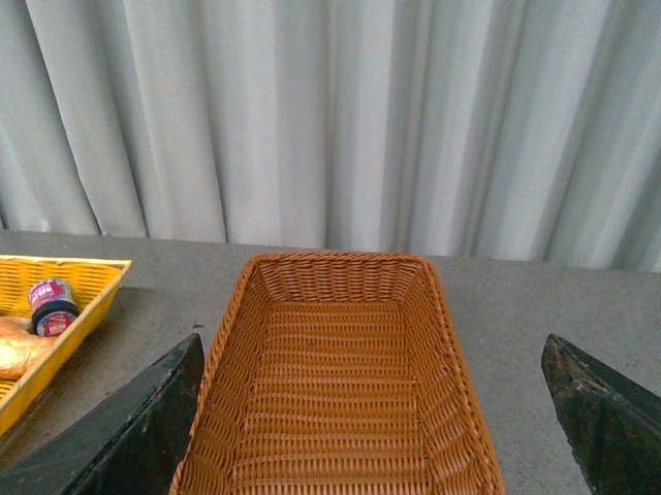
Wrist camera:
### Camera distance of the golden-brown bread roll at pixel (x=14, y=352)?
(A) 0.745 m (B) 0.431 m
B

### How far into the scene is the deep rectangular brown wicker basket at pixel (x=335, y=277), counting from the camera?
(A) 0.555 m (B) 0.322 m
A

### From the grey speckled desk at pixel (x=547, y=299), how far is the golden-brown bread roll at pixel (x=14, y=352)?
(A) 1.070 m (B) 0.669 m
B

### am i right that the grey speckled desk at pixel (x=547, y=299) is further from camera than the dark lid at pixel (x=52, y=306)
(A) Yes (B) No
A

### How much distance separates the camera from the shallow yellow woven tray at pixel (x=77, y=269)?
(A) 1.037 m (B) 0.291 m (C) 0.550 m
C

